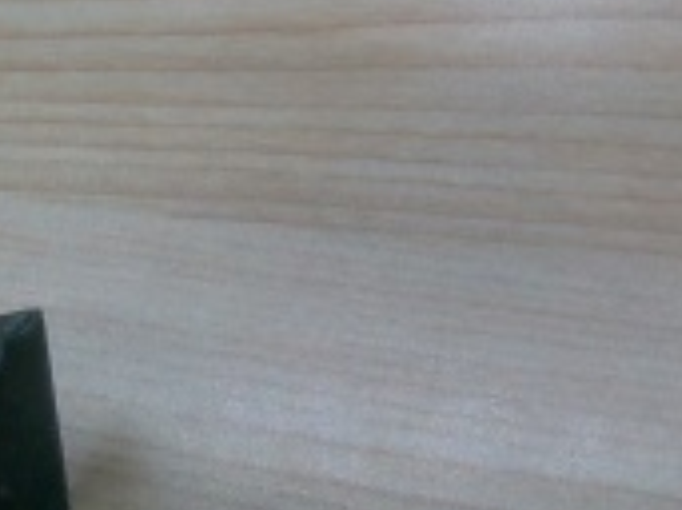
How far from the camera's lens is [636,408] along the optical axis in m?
0.097

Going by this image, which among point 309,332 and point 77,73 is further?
point 77,73

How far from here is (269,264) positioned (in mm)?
110

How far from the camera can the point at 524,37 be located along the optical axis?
0.125 metres

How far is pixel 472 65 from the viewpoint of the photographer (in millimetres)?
123

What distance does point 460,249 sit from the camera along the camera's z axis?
0.109 m

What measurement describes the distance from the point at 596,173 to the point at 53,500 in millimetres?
76

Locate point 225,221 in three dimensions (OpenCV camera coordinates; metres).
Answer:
(-0.015, -0.004, 0.114)

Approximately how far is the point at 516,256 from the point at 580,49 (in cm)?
3.6

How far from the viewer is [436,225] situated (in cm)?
11.1

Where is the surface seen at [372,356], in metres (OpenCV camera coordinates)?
(0.004, 0.012, 0.103)

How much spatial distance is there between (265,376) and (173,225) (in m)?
0.025

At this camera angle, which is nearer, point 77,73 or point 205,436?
point 205,436

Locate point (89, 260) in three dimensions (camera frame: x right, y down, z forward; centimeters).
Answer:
(-3.1, 0.1, 11.2)

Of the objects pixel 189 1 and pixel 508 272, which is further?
pixel 189 1

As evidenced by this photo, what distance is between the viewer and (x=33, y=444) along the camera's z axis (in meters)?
0.079

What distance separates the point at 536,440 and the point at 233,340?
3.8 cm

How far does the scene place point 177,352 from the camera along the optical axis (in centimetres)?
10.5

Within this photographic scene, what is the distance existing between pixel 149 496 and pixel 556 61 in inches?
3.13

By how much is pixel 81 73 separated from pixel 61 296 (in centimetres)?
3.6

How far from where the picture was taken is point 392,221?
0.367 feet
